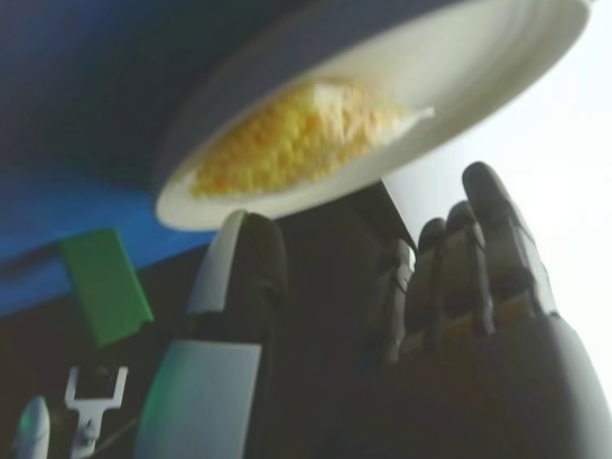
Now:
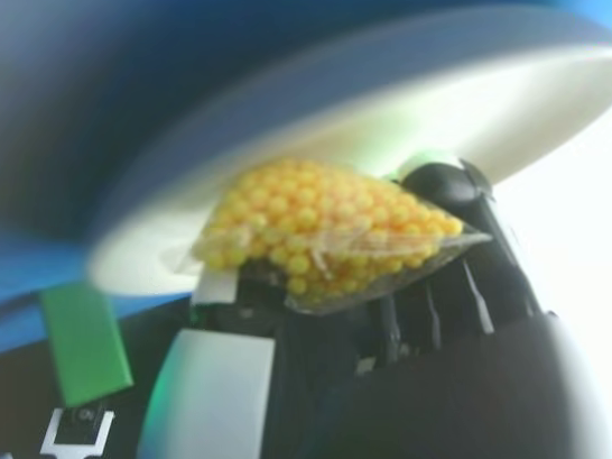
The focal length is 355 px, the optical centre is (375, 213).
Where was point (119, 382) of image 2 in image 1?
[142, 320]
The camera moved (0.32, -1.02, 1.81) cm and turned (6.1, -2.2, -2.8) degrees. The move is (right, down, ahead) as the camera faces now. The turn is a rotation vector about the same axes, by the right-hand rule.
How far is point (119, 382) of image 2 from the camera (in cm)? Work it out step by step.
Match in image 1: (142, 320)
Lens distortion: too large to triangulate
Depth ≈ 17.8 cm
